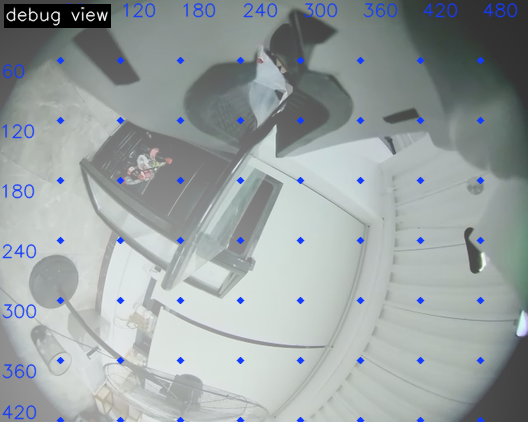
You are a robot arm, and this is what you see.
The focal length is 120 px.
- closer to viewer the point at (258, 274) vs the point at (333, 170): point at (258, 274)
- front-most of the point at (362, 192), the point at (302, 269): point at (302, 269)
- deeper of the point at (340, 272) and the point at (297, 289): point at (340, 272)
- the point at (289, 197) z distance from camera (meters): 1.3
